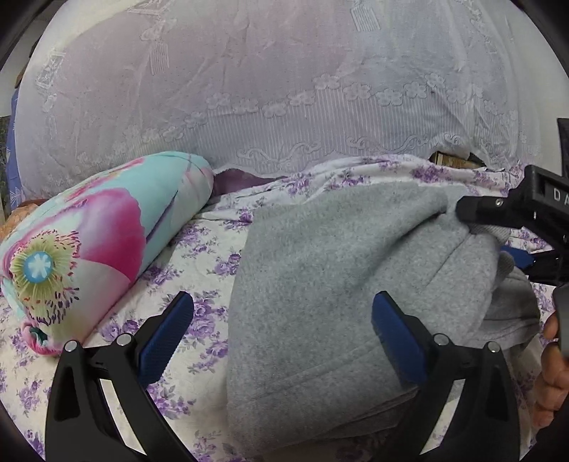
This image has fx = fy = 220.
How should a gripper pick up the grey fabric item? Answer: Pinch a raised fold of the fabric between the jaws and lift slowly so that it doesn't snag or drag the sheet beneath it.
Camera-to-spot at (254,49) range? A rough figure will do. Answer: 33 centimetres.
What distance is the flowered bed sheet located at (199,254) from the camera at? A rough figure will do. Answer: 29 centimetres.
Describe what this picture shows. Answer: A folded grey cloth lies on a bed with a purple-flowered sheet, beside a colourful pillow and in front of a pale lace-patterned covering, with black gripper jaws with blue pads in the foreground and a hand at the right edge.
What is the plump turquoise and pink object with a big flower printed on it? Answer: It is a pillow or cushion.
